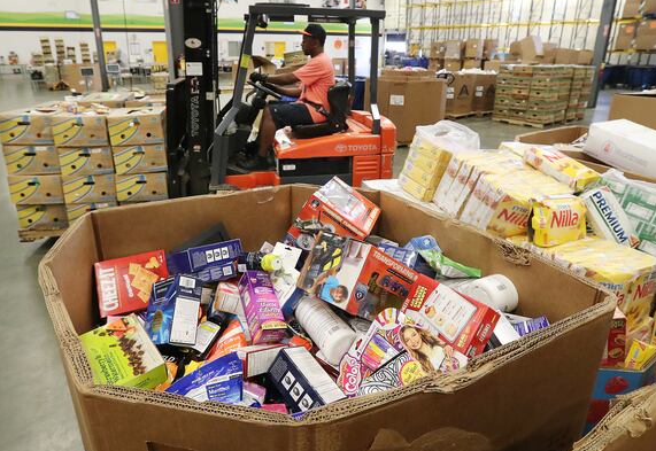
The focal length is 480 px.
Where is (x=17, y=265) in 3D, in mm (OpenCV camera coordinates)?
(-2513, 326, 3837)

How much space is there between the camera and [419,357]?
117cm

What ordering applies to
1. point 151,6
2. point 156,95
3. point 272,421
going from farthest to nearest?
point 151,6 → point 156,95 → point 272,421

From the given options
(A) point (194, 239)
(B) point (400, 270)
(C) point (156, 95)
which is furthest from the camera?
(C) point (156, 95)

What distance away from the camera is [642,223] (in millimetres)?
2114

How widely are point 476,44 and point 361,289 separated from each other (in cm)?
1588

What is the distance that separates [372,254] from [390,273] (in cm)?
8

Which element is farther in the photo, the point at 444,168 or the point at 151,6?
the point at 151,6

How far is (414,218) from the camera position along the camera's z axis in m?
1.93

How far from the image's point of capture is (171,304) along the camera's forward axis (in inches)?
61.6

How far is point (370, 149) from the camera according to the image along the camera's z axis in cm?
423

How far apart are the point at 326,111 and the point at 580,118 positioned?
29.2ft

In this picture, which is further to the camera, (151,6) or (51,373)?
(151,6)

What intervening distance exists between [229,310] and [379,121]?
297cm

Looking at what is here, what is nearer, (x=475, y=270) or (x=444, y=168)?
(x=475, y=270)

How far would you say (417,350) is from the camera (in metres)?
1.18

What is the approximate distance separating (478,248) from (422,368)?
67 centimetres

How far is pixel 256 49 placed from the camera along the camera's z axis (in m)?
19.4

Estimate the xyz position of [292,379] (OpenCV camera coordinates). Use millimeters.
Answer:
(-89, 385, 1188)

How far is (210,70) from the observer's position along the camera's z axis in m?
4.07

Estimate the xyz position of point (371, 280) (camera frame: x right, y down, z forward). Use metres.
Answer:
(0.14, 0.17, 1.50)

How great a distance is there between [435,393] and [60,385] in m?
2.35

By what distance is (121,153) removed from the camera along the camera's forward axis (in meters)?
4.20
